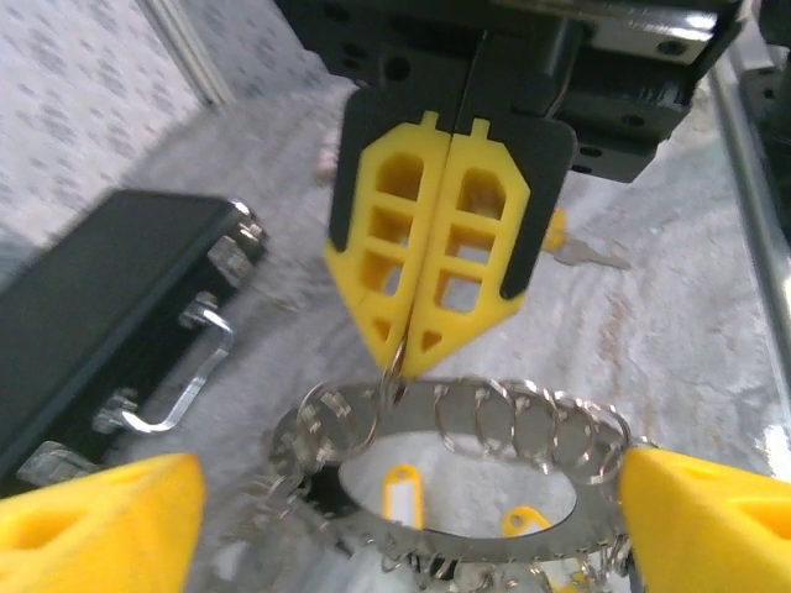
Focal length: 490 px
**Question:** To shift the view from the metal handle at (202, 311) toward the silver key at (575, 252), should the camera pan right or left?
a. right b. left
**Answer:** a

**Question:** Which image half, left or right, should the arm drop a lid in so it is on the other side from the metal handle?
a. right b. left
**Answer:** a

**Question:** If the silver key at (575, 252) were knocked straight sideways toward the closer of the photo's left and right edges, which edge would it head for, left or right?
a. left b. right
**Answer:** b

